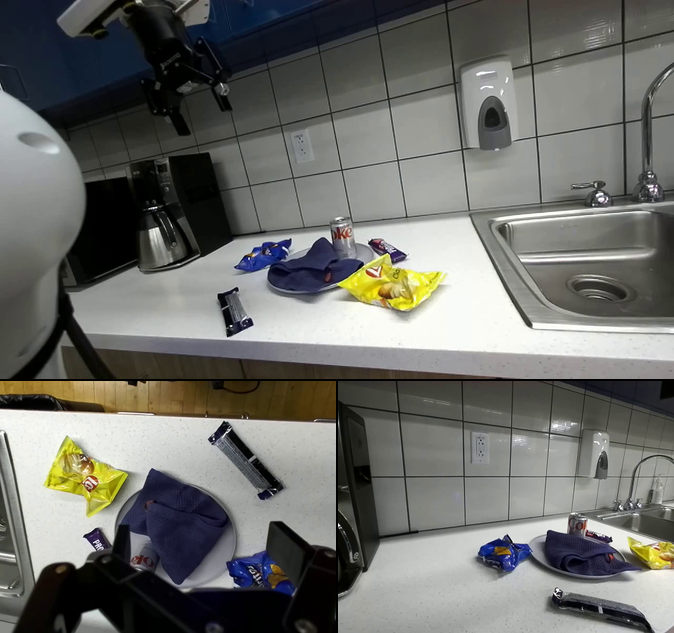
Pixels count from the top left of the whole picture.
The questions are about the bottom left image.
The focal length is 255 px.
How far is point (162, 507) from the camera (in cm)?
50.0
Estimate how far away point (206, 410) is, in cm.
128.2
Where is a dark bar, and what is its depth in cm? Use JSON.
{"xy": [249, 459], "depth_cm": 46.0}
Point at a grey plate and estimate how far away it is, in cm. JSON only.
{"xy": [218, 556], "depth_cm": 55.7}
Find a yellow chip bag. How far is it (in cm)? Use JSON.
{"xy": [84, 477], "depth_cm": 51.7}
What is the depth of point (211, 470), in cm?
50.0
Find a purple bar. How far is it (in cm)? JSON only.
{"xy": [96, 539], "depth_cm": 59.1}
